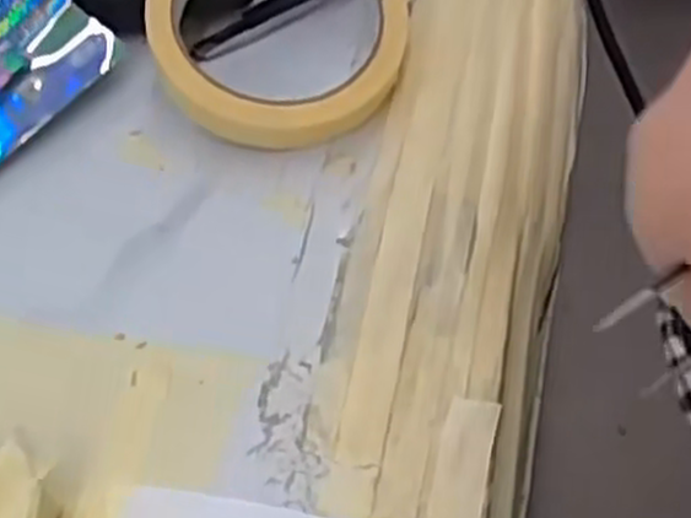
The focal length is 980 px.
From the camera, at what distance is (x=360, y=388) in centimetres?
30.1

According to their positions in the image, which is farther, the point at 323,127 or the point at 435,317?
the point at 323,127

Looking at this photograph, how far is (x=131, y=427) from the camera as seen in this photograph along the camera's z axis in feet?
0.963

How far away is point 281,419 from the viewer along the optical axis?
0.972 ft

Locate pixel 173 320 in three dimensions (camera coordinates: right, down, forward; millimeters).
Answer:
(-57, 21, 321)

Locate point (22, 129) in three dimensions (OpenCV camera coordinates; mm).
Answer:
(-122, -48, 370)

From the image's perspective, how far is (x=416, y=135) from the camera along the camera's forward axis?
1.197 ft

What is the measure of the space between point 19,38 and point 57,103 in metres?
0.032

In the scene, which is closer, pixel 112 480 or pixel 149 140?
pixel 112 480

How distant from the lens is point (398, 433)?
291 mm

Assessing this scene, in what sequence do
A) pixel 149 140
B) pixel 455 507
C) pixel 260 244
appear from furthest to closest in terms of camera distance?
pixel 149 140 → pixel 260 244 → pixel 455 507

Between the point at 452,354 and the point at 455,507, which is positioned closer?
the point at 455,507

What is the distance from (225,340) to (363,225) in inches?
2.59

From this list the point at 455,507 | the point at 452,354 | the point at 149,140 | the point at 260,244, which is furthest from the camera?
the point at 149,140

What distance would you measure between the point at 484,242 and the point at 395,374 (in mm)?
58

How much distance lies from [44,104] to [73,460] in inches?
6.00

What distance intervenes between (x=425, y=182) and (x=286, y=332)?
7.8cm

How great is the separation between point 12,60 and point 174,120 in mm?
67

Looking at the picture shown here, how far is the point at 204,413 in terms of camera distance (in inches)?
11.68

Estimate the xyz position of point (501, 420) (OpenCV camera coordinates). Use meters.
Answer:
(0.047, 0.049, 0.293)

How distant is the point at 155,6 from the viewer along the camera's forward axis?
36.7 centimetres

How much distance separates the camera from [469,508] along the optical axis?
27.4cm

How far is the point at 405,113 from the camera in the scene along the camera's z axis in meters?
0.371
